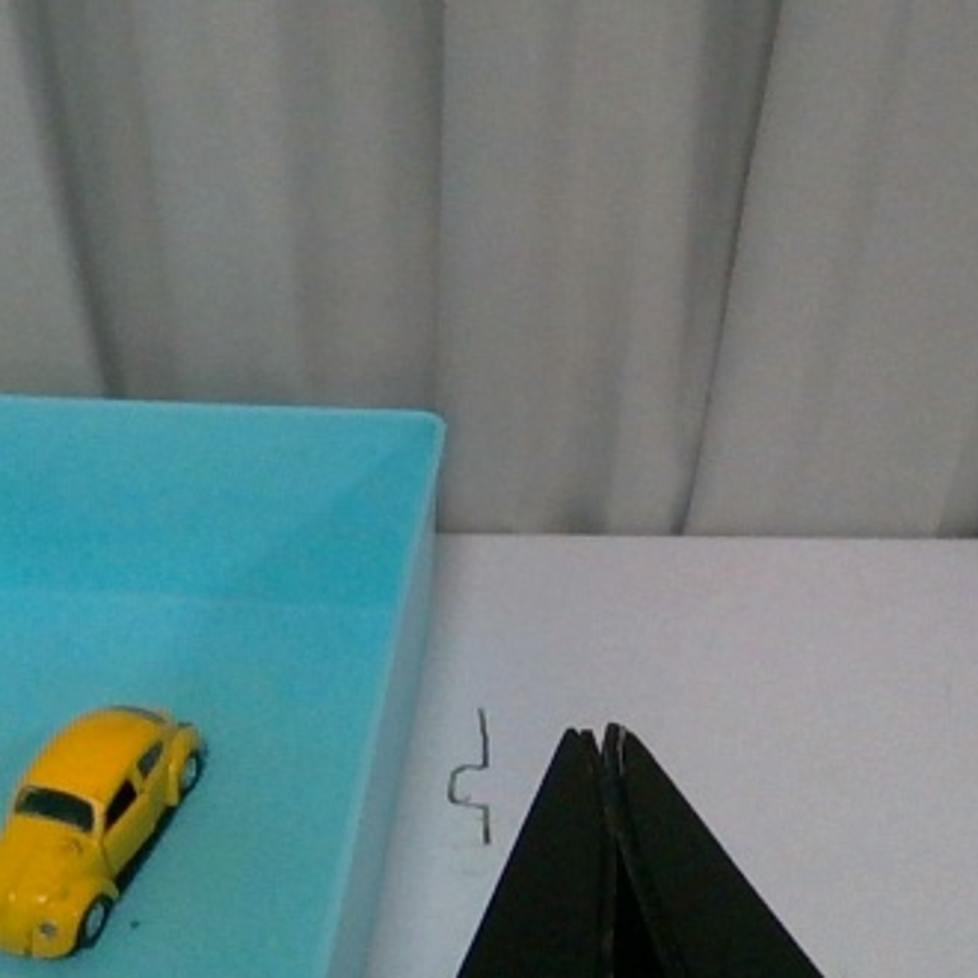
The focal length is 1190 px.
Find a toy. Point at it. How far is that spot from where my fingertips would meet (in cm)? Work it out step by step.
Where the fingertips would meet: pixel (573, 738), depth ≈ 10.2 cm
Toy: pixel (40, 893), depth ≈ 37.3 cm
Forward = object depth − fingertip depth = 37.3 − 10.2 = 27.1 cm
Right of the fingertips ≈ -14.5 cm
Down from the fingertips ≈ 10.7 cm
Straight-line distance = √(forward² + right² + down²) = √(27.1² + (-14.5)² + 10.7²) = 32.5 cm
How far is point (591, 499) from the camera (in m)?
0.590
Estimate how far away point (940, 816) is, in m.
0.450
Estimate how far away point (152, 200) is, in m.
0.502
